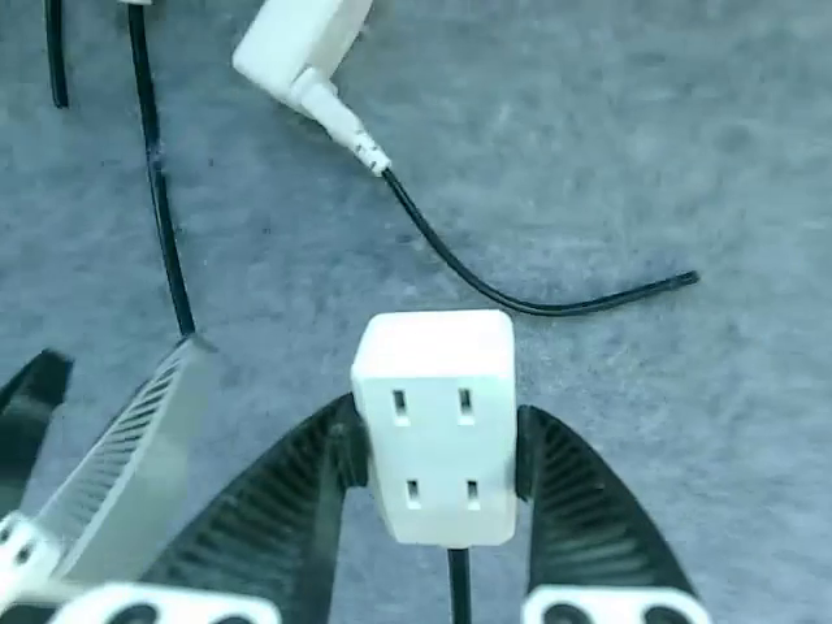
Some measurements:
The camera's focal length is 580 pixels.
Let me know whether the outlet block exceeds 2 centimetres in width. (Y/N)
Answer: Y
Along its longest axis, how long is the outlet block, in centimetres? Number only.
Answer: 5.3
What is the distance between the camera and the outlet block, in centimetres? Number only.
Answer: 12.0
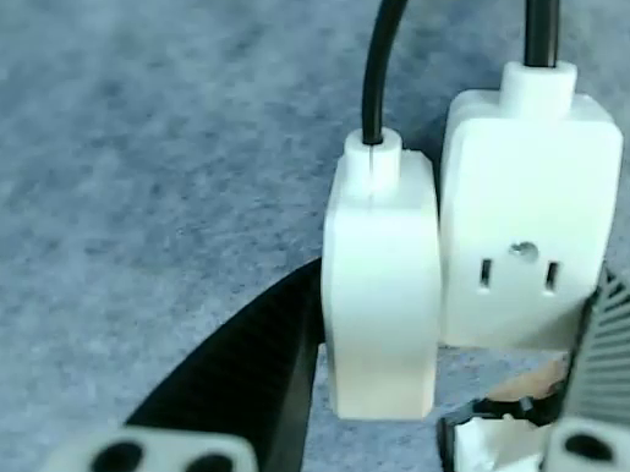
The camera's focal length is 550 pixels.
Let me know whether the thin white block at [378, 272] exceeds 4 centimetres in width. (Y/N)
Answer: N
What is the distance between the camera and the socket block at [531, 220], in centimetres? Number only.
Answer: 9.8
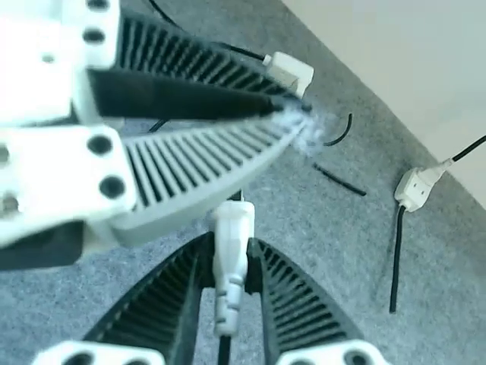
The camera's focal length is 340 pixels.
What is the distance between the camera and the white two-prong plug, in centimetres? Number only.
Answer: 11.7
